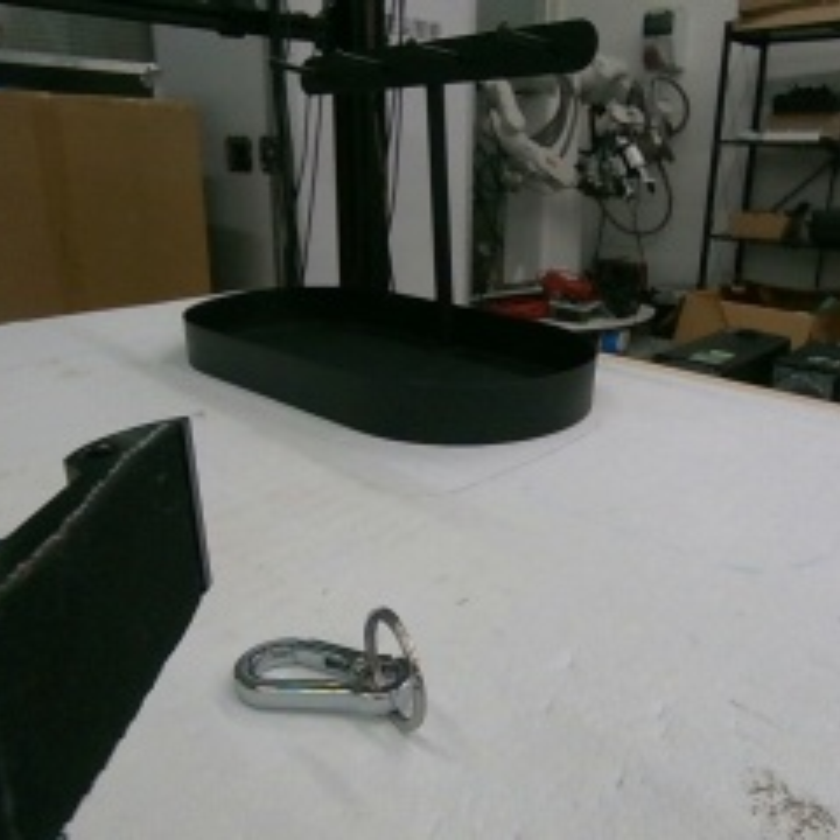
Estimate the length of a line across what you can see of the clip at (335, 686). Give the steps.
Physical span ≈ 4.1 cm
Edges: (261, 709), (418, 661)
Apparent span = √((418 - 261)² + (709 - 661)²) = 164 px
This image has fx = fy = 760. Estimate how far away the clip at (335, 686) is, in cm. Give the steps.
Depth = focal length × physical span / apparent span = 760 × 4.1 / 164 = 19.0 cm
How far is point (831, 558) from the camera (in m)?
0.262
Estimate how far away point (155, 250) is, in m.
2.088
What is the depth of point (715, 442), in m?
0.370
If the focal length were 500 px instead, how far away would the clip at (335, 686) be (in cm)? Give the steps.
Depth = focal length × physical span / apparent span = 500 × 4.1 / 164 = 12.5 cm
